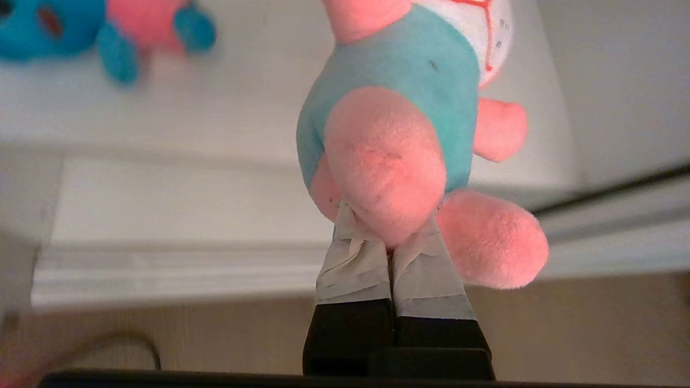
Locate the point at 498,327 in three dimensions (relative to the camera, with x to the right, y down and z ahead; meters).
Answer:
(0.470, 0.395, 1.069)

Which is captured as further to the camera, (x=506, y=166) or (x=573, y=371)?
(x=573, y=371)

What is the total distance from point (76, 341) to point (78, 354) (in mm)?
25

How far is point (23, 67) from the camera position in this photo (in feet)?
0.89

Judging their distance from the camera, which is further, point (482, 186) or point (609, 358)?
point (609, 358)

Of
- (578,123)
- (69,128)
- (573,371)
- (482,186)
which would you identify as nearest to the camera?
(69,128)

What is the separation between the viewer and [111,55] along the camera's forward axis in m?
0.27

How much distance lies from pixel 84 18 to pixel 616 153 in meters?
0.63

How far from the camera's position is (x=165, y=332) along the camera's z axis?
726 millimetres

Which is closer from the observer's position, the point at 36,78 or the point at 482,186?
the point at 36,78

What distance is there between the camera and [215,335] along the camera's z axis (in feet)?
2.50

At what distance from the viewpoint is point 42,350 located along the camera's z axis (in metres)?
0.64

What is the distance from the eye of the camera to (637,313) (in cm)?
134.4

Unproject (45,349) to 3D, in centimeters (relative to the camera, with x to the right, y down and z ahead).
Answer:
(-55.3, 27.9, 64.5)

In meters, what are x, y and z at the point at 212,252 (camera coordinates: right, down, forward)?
(-0.276, 0.112, 0.727)

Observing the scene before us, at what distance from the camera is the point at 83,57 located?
0.29m

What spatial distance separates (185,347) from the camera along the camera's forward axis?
732 millimetres

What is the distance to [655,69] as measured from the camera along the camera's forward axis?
0.45 meters

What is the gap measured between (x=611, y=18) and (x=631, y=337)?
1.28 m

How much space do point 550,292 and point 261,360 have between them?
1000 millimetres

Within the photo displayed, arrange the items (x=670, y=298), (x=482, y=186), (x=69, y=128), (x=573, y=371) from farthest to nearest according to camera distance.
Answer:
1. (x=670, y=298)
2. (x=573, y=371)
3. (x=482, y=186)
4. (x=69, y=128)

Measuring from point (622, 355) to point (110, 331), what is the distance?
1.57 meters

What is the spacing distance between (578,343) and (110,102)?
4.731 ft
